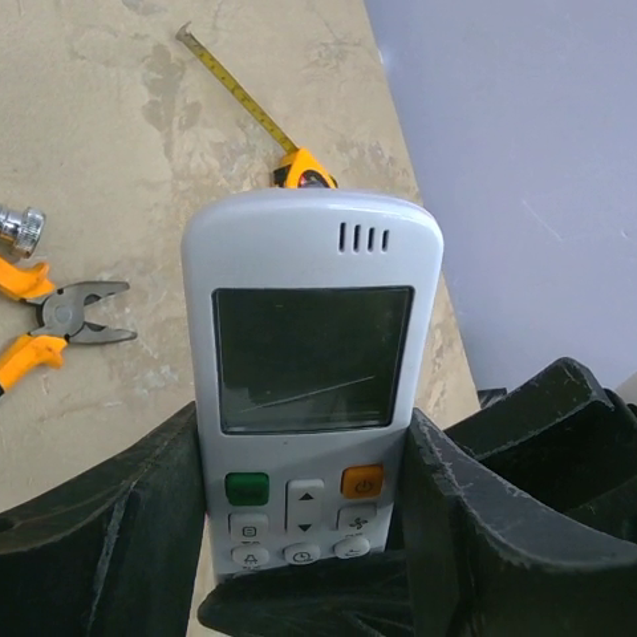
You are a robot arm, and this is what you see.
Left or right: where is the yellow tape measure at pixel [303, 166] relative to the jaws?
Left
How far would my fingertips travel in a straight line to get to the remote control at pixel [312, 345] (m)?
0.044 metres
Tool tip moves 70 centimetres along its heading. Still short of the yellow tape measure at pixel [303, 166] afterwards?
No
